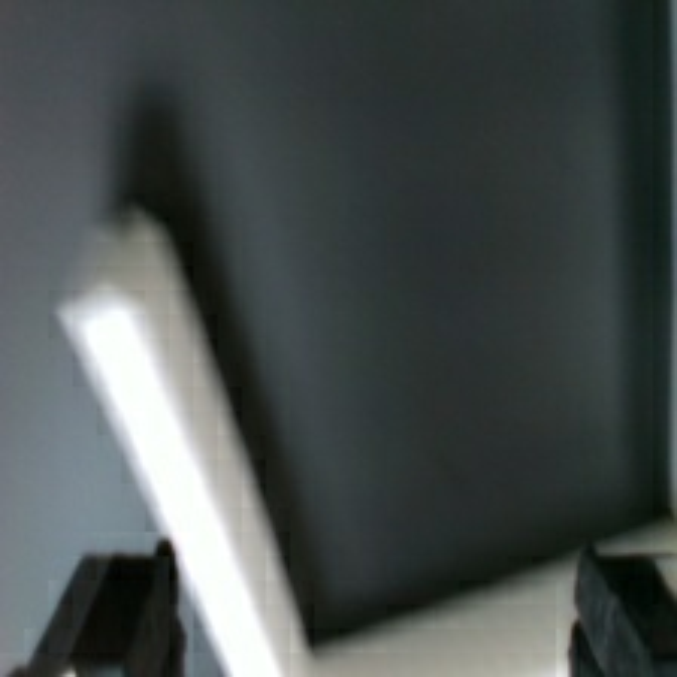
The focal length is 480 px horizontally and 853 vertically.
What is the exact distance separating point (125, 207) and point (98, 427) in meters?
0.066

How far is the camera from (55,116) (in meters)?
0.163

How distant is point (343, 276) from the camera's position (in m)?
0.187

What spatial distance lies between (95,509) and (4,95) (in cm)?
11.3

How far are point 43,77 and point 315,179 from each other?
3.62 inches

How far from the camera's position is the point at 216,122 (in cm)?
16.8

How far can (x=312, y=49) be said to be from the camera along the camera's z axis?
161 mm

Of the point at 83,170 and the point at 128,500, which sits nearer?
the point at 83,170

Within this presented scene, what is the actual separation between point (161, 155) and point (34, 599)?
165mm

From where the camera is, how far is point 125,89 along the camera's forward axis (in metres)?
0.162

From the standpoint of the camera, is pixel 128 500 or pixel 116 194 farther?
pixel 128 500

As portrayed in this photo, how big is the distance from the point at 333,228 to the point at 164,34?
6.8 cm

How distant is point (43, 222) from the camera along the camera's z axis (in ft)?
0.583

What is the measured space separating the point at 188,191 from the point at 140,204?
0.018 meters

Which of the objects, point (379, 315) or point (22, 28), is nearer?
point (22, 28)

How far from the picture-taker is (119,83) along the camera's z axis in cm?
16.1

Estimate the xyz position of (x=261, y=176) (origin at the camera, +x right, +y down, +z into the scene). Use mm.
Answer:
(-30, -32, 175)

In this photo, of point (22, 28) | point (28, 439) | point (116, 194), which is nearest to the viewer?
point (22, 28)

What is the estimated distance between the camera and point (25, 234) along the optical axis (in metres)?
0.179

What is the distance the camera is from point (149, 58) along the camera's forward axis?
0.524ft

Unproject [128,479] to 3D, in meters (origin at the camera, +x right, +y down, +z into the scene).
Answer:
(-0.099, 0.038, 0.221)

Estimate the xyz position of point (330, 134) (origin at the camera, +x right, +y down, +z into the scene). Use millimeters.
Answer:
(-4, -40, 170)

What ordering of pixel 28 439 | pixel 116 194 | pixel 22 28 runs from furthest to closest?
pixel 28 439 → pixel 116 194 → pixel 22 28
